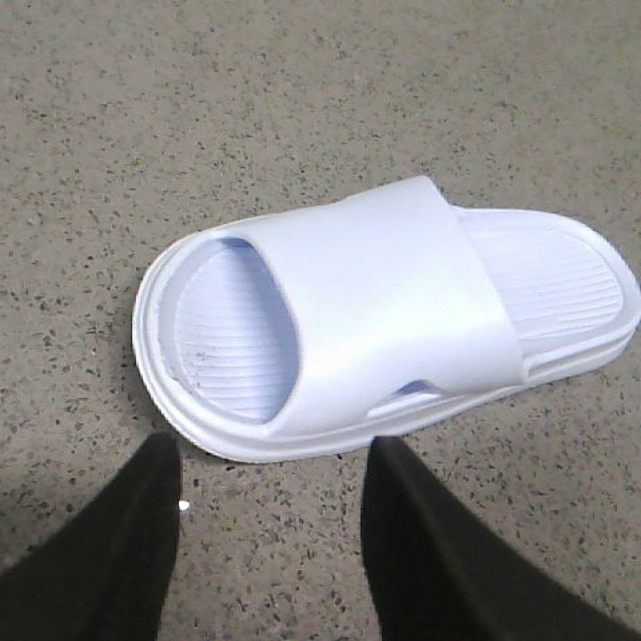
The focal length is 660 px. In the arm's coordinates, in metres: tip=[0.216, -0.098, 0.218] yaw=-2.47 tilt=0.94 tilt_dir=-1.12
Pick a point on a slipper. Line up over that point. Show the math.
Slipper: pixel (314, 330)
Going straight down, the gripper lands at: (161, 575)
Error right in the image ≈ 0.035 m
Error up in the image ≈ 0.069 m
Image right, in the arm's axes = (cos(yaw), sin(yaw)) = (cos(-2.47), sin(-2.47)) = (-0.783, -0.622)
Image up, in the arm's axes = (-sin(yaw), cos(yaw)) = (0.622, -0.783)
Move = error right * image right + error up * image up = 0.035 * (-0.783, -0.622) + 0.069 * (0.622, -0.783) = (0.016, -0.076) m
Goal = tip + move = (0.216, -0.098) + (0.016, -0.076) = (0.232, -0.174) m
Distance to move = sqrt(0.016^2 + (-0.076)^2) = 0.078 m
Lined up already (within 0.02 m)? 0.078 >= 0.02, so no
